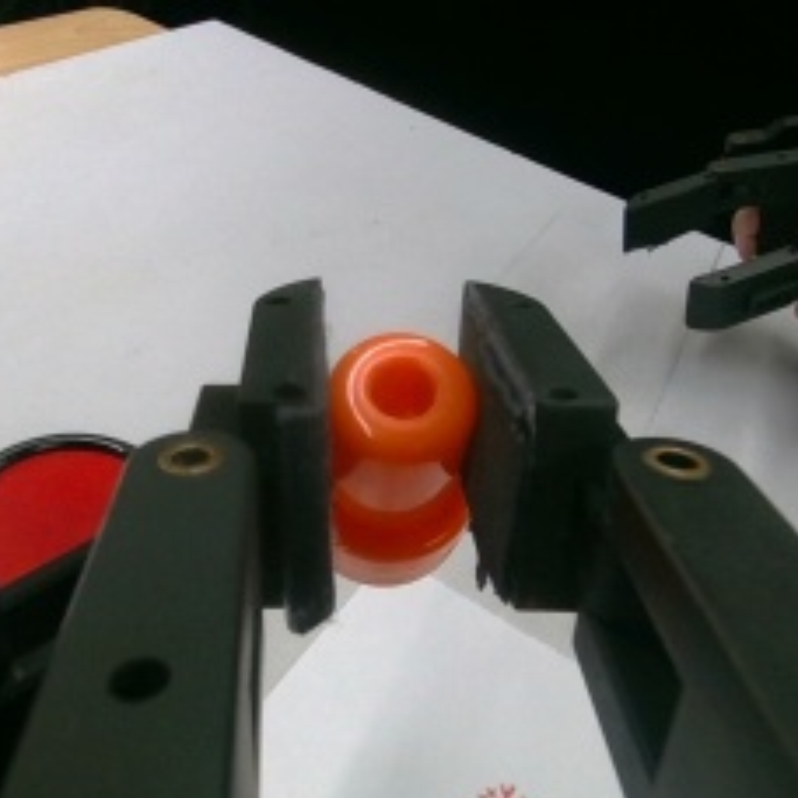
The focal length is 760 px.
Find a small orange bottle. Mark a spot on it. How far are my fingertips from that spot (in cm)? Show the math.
Where the fingertips would meet: pixel (373, 387), depth ≈ 10.8 cm
Small orange bottle: pixel (404, 404), depth ≈ 10.2 cm
Forward = object depth − fingertip depth = 10.2 − 10.8 = -0.6 cm
Right of the fingertips ≈ 0.4 cm
Down from the fingertips ≈ 0.2 cm
Straight-line distance = √(forward² + right² + down²) = √((-0.6)² + 0.4² + 0.2²) = 0.7 cm
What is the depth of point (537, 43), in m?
0.636
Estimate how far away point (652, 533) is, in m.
0.068
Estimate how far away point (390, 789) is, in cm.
18.8
